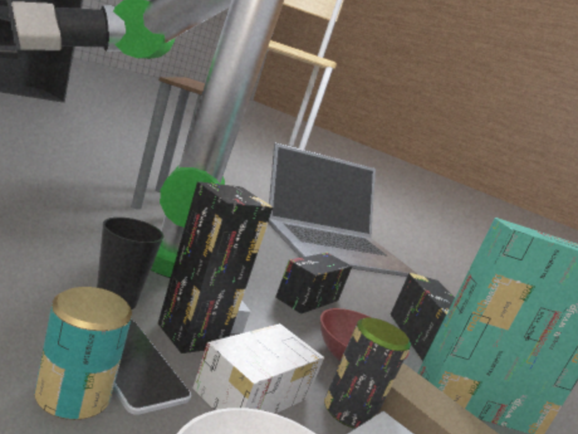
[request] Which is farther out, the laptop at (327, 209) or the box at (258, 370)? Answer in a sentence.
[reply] It would be the laptop.
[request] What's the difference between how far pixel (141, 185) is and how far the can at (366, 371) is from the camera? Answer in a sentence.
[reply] That's about 0.467 metres.
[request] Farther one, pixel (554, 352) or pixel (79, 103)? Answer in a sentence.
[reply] The more distant is pixel (79, 103).
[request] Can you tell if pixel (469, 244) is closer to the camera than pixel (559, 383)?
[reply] no
